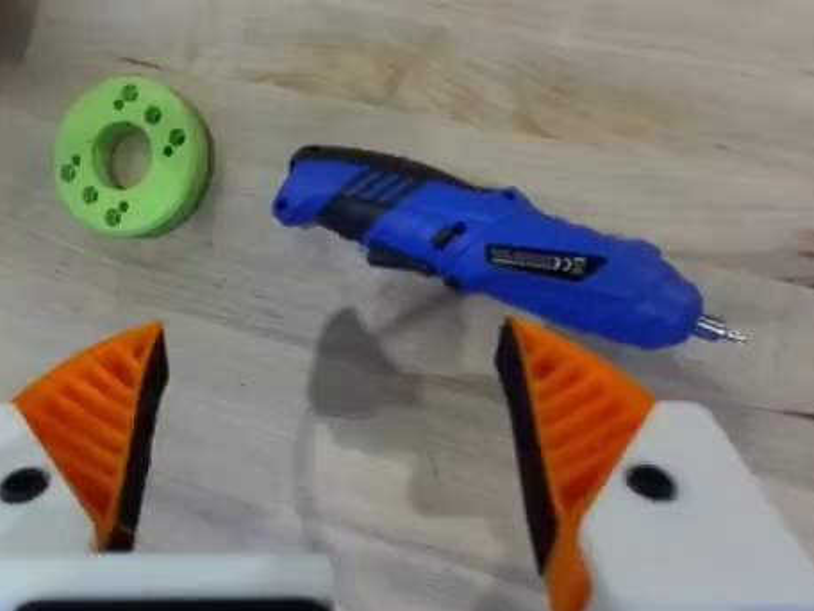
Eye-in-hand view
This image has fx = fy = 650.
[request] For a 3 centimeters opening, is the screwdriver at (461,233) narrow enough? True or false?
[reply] false
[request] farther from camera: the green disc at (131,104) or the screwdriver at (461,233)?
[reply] green disc
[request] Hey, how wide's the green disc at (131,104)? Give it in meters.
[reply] 0.09
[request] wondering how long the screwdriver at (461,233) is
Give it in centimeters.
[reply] 19
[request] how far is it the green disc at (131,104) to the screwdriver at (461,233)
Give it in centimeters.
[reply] 19
